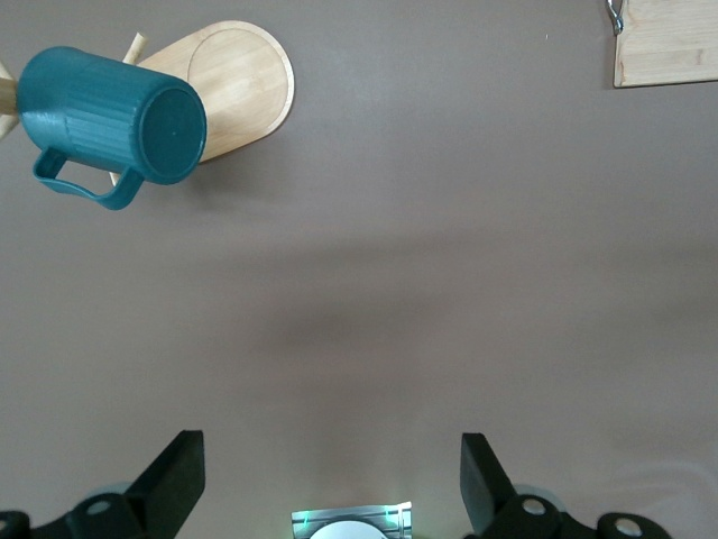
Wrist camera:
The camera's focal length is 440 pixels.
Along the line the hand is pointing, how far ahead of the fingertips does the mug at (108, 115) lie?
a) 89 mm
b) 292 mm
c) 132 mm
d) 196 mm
c
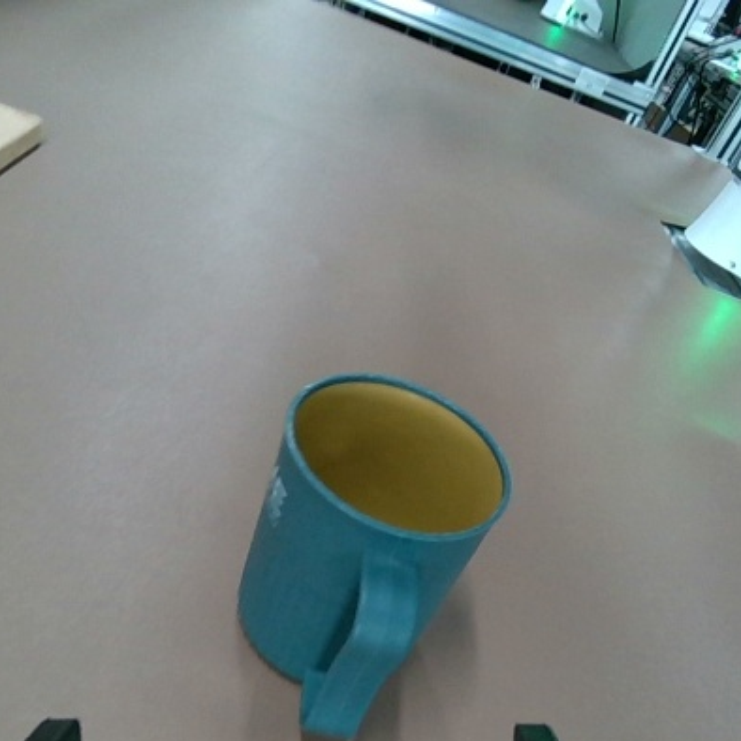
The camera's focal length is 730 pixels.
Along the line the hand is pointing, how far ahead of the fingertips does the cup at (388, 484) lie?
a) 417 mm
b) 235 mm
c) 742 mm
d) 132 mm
d
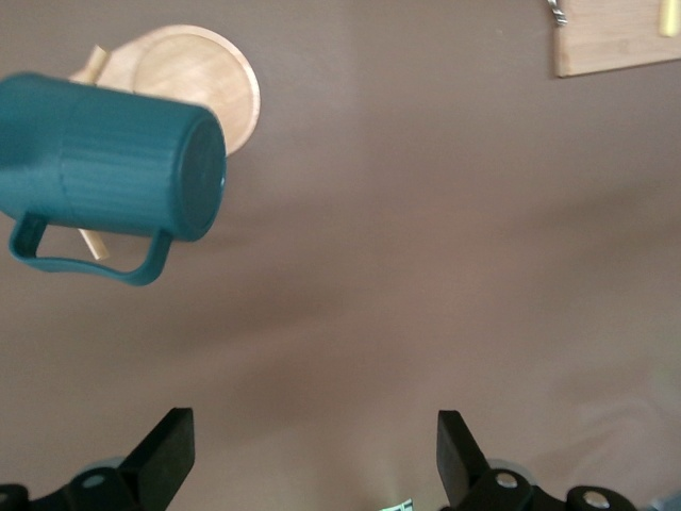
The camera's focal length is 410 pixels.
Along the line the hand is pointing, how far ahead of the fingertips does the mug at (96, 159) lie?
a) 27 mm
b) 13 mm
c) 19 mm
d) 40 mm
d
